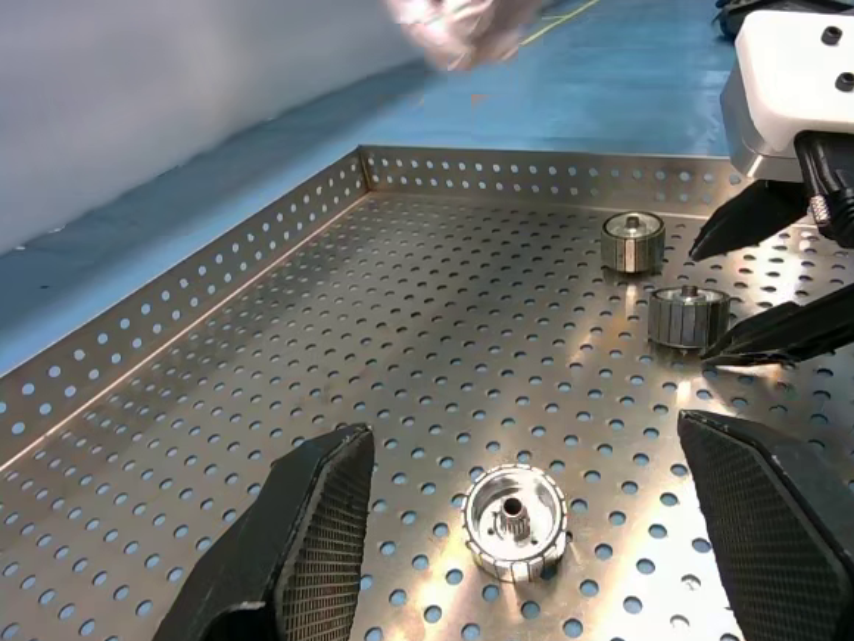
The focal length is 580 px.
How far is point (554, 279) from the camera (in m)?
0.343
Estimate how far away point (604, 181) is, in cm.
39.2
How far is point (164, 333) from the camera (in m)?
0.348
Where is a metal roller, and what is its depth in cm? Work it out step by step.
Position in the image: (688, 316)
Endpoints: (650, 313), (728, 320)
Size in the image = √((728 - 650)² + (320 - 313)²) = 78 px
Real size ≈ 3.5 cm
Depth = focal length · real size / size in the image = 580 · 3.5 / 78 = 26.0 cm
